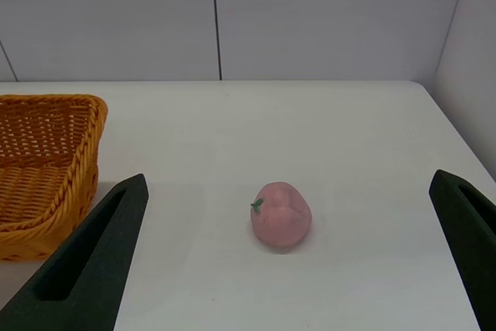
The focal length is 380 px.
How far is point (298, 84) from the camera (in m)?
0.808
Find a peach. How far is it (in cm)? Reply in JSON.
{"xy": [279, 209], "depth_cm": 44.1}
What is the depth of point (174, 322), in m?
0.395
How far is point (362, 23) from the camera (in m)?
0.723
